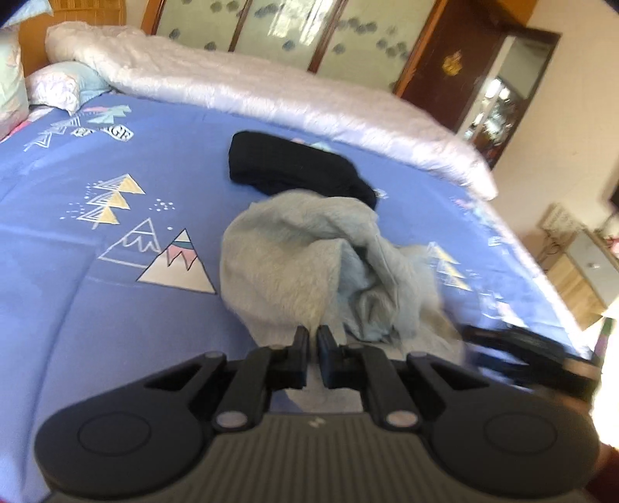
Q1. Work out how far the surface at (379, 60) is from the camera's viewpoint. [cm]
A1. 169.4 centimeters

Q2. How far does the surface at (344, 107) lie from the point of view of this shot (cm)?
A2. 87.3 centimeters

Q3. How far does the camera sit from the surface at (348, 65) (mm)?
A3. 1718 millimeters

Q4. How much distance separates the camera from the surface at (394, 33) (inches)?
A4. 60.4 inches

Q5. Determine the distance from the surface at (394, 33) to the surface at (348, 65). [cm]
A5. 44.4 centimeters

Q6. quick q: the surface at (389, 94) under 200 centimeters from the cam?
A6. yes

